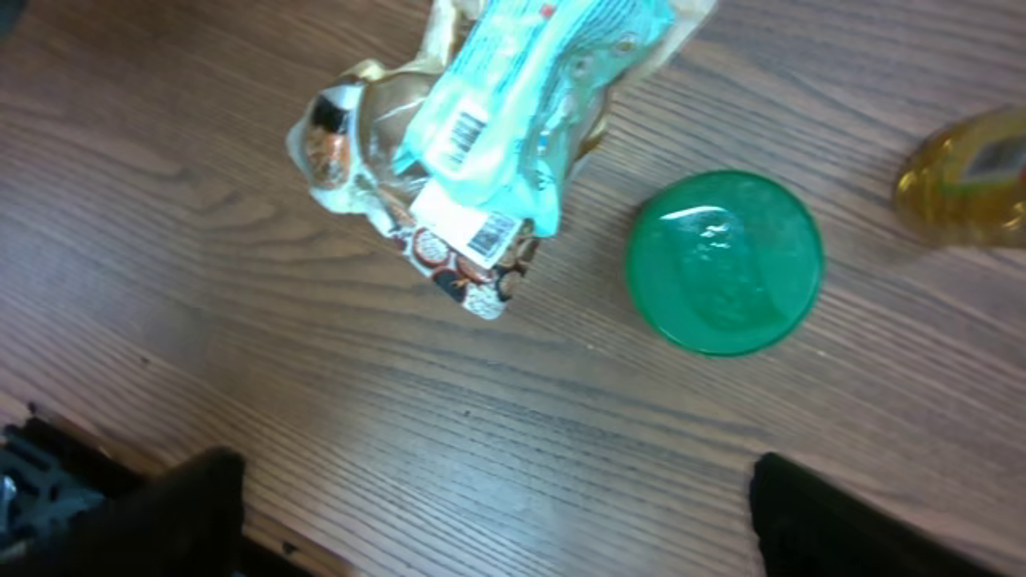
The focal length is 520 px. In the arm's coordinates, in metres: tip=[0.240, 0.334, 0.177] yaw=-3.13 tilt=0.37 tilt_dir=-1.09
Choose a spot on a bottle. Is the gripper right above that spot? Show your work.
Bottle: at (959, 191)
Spot straight below the gripper: (572, 319)
Error right in the image ≈ 0.149 m
Error up in the image ≈ 0.061 m
Image right, in the arm's axes = (cos(yaw), sin(yaw)) = (cos(-3.13), sin(-3.13)) = (-1.000, -0.012)
Image up, in the arm's axes = (-sin(yaw), cos(yaw)) = (0.012, -1.000)
Move = error right × image right + error up × image up = 0.149 × (-1.000, -0.012) + 0.061 × (0.012, -1.000) = (-0.148, -0.063) m
New position = tip + move = (0.240, 0.334) + (-0.148, -0.063) = (0.092, 0.271) m
Distance to move = √((-0.148)² + (-0.063)²) = 0.161 m
Lined up (within 0.02 m)? 0.161 ≥ 0.02, so no
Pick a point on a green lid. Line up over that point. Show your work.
Green lid: at (725, 249)
Spot straight below the gripper: (572, 319)
Error right in the image ≈ 0.056 m
Error up in the image ≈ 0.039 m
Image right, in the arm's axes = (cos(yaw), sin(yaw)) = (cos(-3.13), sin(-3.13)) = (-1.000, -0.012)
Image up, in the arm's axes = (-sin(yaw), cos(yaw)) = (0.012, -1.000)
Move = error right × image right + error up × image up = 0.056 × (-1.000, -0.012) + 0.039 × (0.012, -1.000) = (-0.056, -0.040) m
New position = tip + move = (0.240, 0.334) + (-0.056, -0.040) = (0.184, 0.294) m
Distance to move = √((-0.056)² + (-0.040)²) = 0.069 m
Lined up before the move (within 0.02 m)? 0.069 ≥ 0.02, so no
